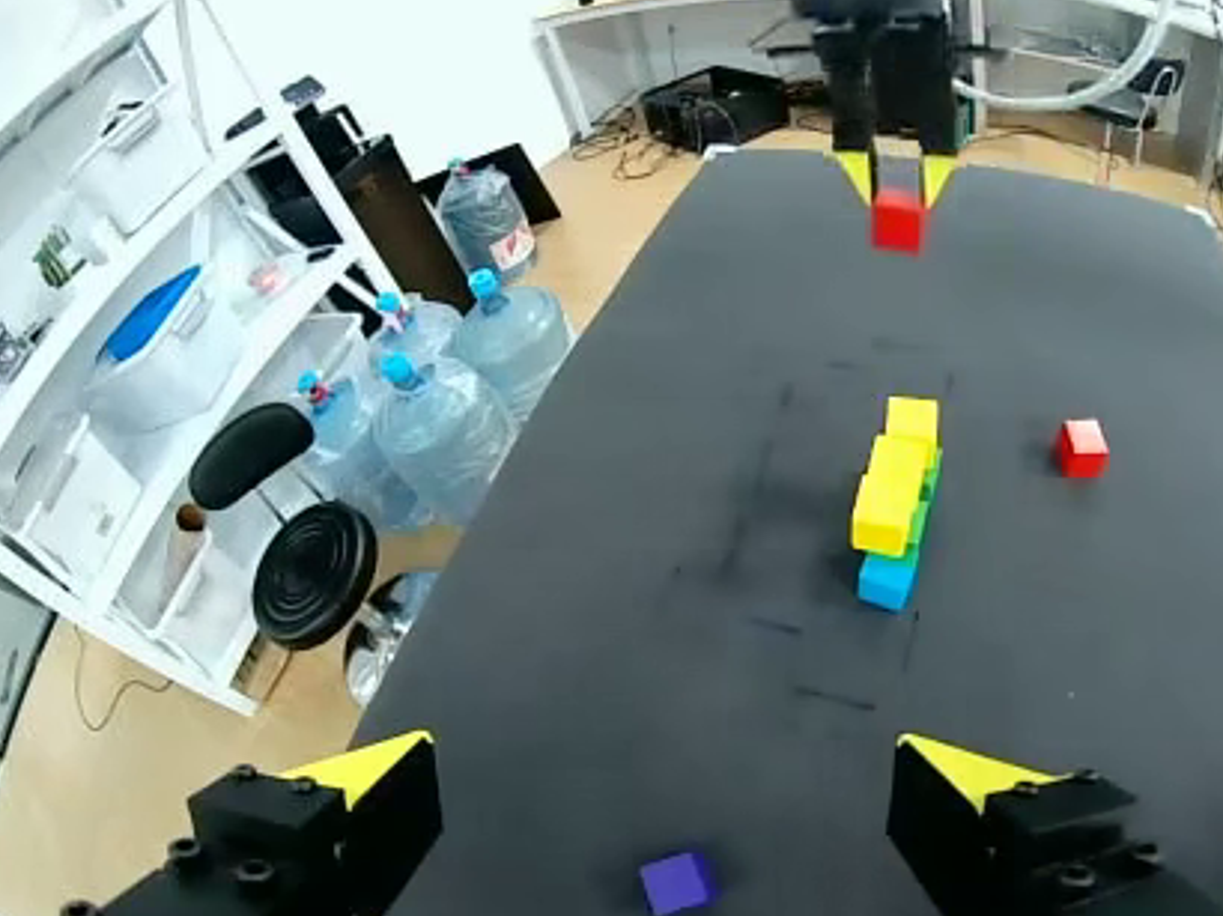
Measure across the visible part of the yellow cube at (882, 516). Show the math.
Real size ≈ 4.4 cm
Opposite edges: (873, 553), (893, 475)
Size in the image = √((893 − 873)² + (553 − 475)²) = 81 px
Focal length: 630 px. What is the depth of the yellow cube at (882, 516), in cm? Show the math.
Depth = focal length × real size ÷ size in the image = 630 × 4.4 ÷ 81 = 34.2 cm
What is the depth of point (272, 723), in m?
1.32
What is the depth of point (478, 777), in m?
0.38
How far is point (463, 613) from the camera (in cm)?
45.3
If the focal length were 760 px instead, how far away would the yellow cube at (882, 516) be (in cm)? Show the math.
Depth = focal length × real size ÷ size in the image = 760 × 4.4 ÷ 81 = 41.3 cm
